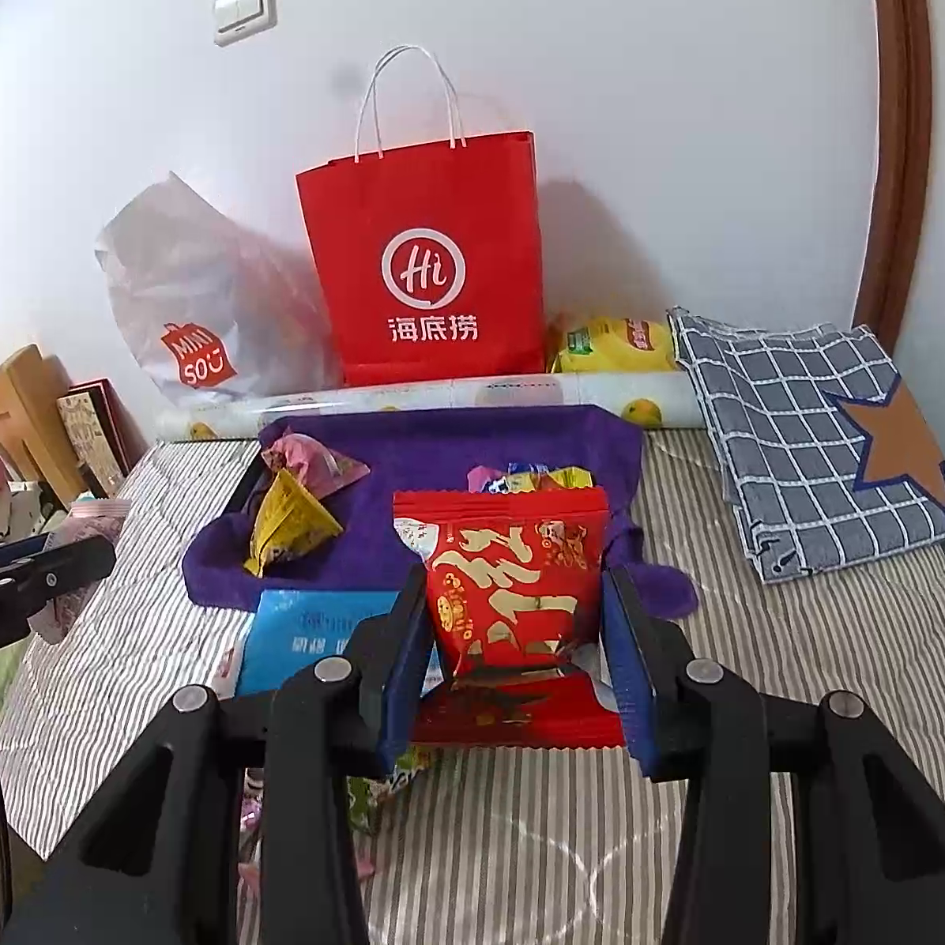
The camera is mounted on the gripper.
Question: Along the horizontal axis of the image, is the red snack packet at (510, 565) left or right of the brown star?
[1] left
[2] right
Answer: [1]

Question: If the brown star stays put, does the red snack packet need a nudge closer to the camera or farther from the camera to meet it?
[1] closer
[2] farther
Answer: [2]

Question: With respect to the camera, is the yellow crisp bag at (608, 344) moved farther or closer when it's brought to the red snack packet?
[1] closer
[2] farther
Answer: [1]

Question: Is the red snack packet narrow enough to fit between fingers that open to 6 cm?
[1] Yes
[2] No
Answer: [1]

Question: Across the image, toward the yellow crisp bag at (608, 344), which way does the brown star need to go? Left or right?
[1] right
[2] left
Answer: [2]

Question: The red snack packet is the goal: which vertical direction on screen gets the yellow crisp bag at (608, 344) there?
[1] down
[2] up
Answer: [1]

